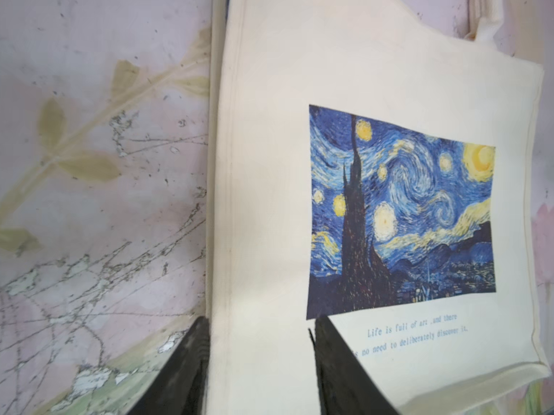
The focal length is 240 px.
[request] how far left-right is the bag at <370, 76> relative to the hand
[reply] Right: 9.1cm.
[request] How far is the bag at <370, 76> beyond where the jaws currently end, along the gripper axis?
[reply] 16.0cm.
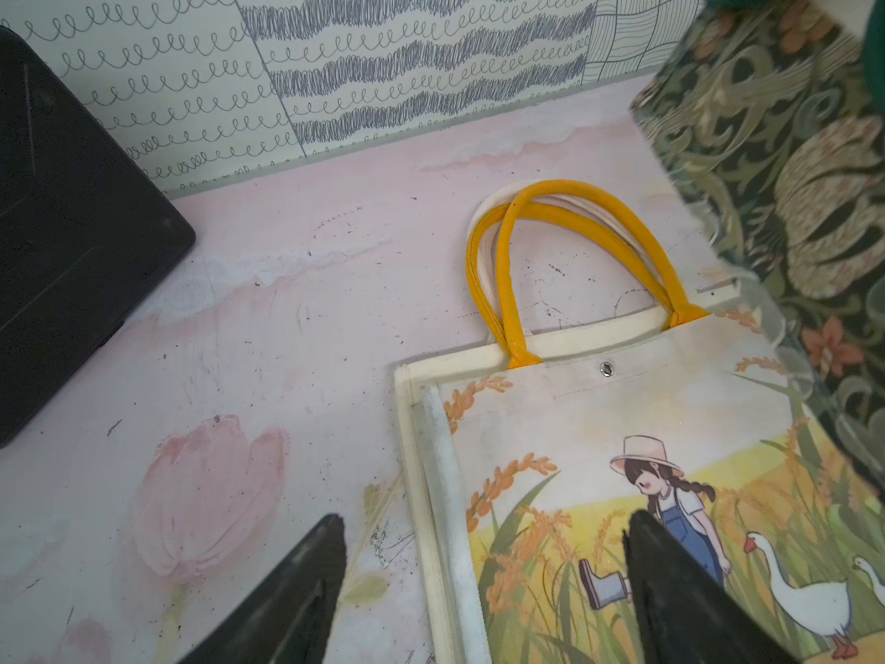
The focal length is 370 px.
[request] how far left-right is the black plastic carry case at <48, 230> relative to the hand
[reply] Left: 32.4cm.
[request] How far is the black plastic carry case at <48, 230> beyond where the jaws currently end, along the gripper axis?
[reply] 21.3cm.
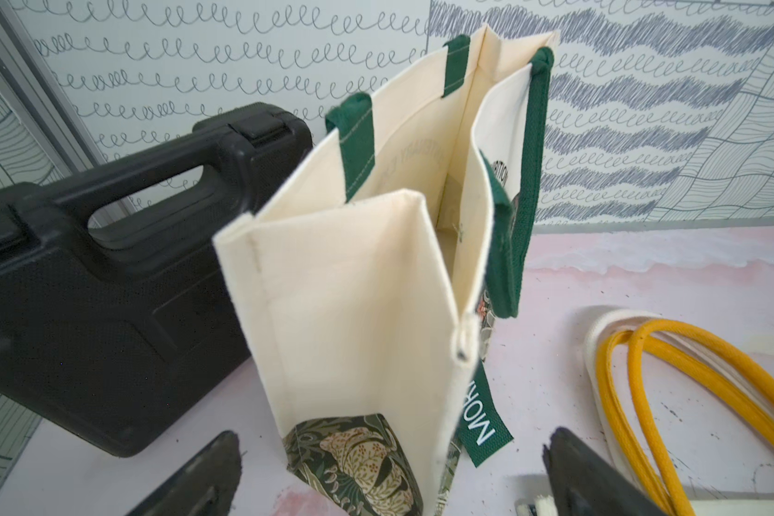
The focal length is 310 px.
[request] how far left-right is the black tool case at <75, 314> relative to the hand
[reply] Left: 17.4cm.
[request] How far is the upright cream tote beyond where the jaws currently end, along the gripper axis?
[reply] 3.9cm.
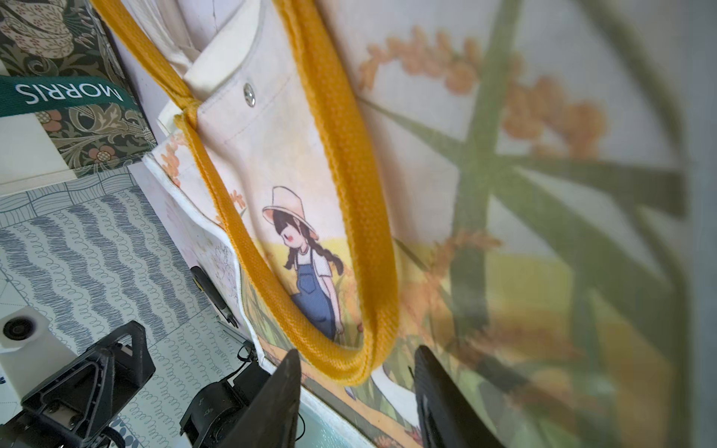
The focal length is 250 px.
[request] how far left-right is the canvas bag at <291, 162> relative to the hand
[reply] Left: 3.3cm.
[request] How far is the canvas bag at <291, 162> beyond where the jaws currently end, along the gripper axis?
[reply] 6.0cm.
